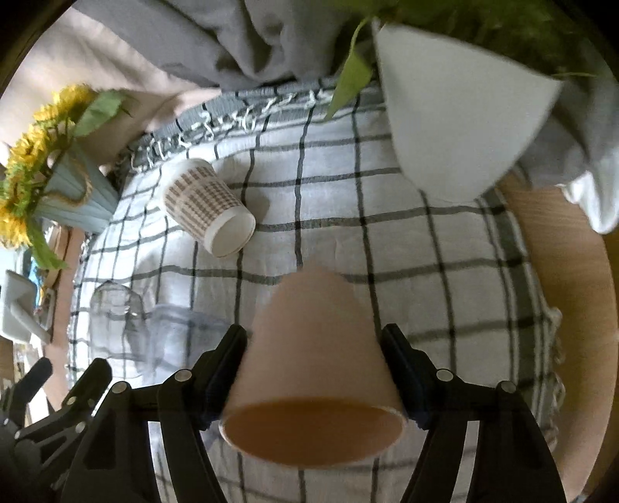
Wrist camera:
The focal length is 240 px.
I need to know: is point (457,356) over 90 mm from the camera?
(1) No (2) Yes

(2) Yes

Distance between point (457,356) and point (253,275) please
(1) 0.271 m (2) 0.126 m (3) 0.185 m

(3) 0.185 m

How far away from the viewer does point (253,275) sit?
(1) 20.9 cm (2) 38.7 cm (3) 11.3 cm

(1) 20.9 cm

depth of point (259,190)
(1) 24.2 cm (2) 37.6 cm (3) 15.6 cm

(1) 24.2 cm

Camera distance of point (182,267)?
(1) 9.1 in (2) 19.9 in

(1) 9.1 in

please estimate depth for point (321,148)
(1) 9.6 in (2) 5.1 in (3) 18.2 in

(1) 9.6 in

